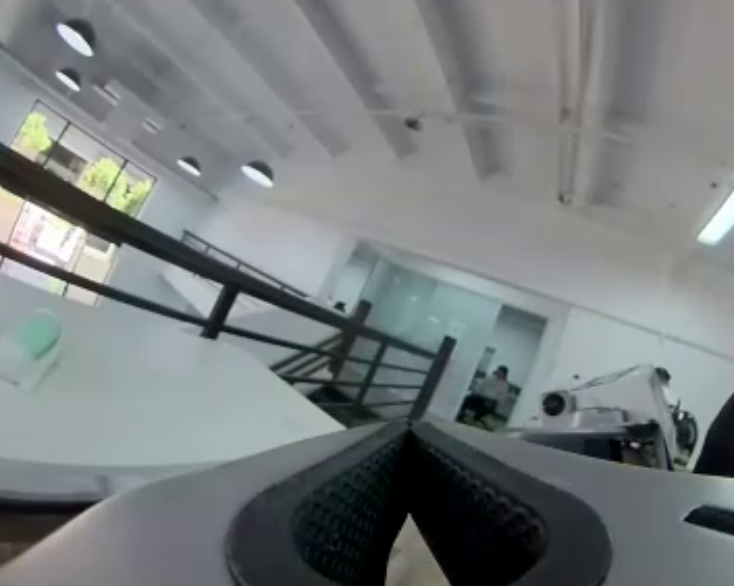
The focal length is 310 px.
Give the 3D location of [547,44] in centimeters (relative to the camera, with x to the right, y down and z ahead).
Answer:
(173.1, -244.8, 224.4)

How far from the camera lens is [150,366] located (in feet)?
2.65

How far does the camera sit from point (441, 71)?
122.88 inches

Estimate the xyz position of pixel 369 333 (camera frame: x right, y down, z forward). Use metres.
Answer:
(0.015, 0.326, 2.515)

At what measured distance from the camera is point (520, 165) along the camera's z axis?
432.3 cm

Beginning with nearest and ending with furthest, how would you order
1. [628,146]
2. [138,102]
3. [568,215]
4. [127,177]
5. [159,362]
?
[159,362] < [628,146] < [568,215] < [138,102] < [127,177]

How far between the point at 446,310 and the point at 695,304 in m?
5.02

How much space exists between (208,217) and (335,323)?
8.49 metres

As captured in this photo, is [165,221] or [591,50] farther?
[165,221]

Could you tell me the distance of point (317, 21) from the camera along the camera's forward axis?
336.9 cm

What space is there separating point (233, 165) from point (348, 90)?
5.42m

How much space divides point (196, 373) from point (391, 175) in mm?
5922

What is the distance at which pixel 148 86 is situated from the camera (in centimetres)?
589.5

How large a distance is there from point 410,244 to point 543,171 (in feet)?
8.42

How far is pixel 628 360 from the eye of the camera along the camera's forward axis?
10.505 ft

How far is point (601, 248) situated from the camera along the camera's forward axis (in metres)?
3.86

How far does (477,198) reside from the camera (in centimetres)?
512.6

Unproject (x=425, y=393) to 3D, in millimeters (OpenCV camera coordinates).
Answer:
(848, 1517, 4548)

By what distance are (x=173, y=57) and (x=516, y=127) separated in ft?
20.96

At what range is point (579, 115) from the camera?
255.8 centimetres

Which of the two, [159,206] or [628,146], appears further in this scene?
[159,206]

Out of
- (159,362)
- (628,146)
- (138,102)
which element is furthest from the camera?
(138,102)
